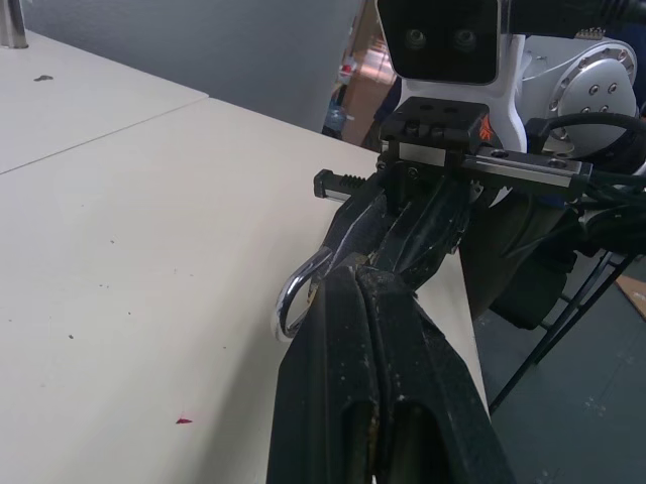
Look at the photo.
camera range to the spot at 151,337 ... 21 cm
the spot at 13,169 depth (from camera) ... 30 cm
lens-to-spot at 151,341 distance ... 21 cm
